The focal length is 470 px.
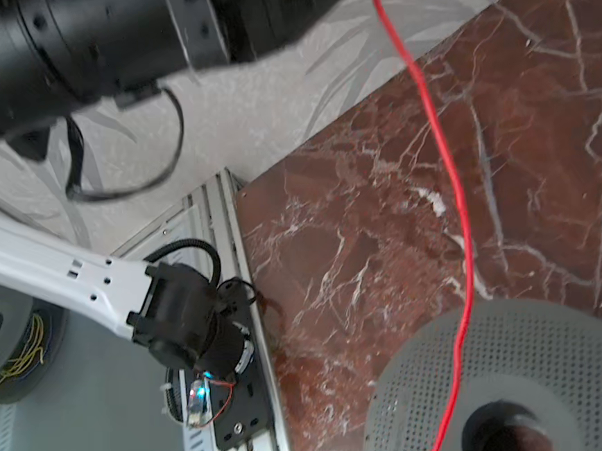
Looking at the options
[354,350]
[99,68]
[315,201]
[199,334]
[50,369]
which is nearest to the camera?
[99,68]

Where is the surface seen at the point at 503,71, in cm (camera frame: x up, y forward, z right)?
(16.5, 56.7, 23.4)

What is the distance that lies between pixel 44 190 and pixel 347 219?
0.47 m

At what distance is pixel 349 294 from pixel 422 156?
0.18m

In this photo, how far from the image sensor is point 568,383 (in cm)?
30.1

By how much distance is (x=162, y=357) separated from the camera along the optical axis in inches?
17.72

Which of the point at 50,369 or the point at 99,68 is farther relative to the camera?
the point at 50,369

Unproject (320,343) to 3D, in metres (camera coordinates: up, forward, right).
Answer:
(-0.121, 0.496, 0.021)

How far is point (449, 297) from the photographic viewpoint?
1.472 feet

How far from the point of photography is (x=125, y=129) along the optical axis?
689mm

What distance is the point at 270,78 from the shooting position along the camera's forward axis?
0.70 meters

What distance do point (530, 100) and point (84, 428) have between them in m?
0.67

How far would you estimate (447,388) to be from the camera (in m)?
0.34

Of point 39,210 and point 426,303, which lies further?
point 39,210

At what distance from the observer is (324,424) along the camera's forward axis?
1.460 feet

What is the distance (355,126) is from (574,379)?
426 mm

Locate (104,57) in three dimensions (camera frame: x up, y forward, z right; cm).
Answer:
(5.8, 17.9, -7.4)

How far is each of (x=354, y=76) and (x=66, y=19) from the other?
0.59m

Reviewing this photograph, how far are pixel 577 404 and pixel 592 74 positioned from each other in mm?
347

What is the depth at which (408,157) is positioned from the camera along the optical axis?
0.57 meters

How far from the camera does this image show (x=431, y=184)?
0.53 meters

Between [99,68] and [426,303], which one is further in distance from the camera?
[426,303]

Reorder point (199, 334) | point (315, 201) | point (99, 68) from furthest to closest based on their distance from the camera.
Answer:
point (315, 201) > point (199, 334) > point (99, 68)
